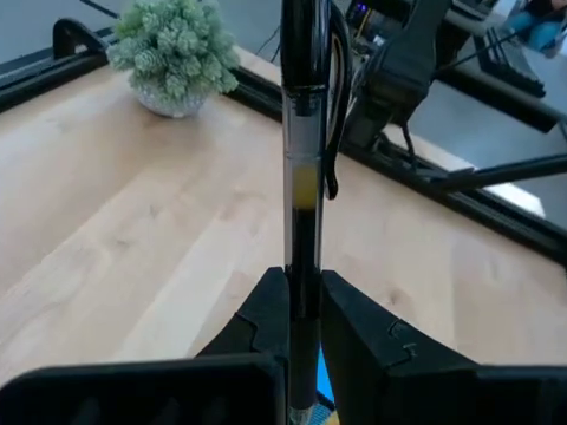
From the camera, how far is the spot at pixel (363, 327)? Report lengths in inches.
about 2.8 in

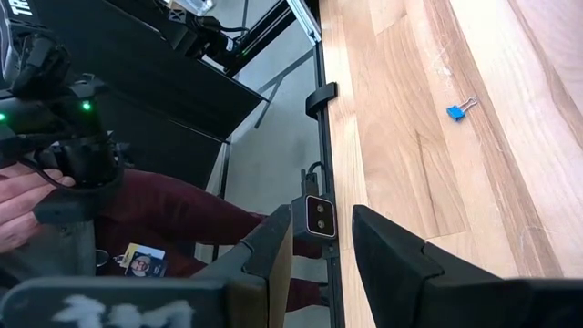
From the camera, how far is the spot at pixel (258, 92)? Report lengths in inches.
about 92.8 in

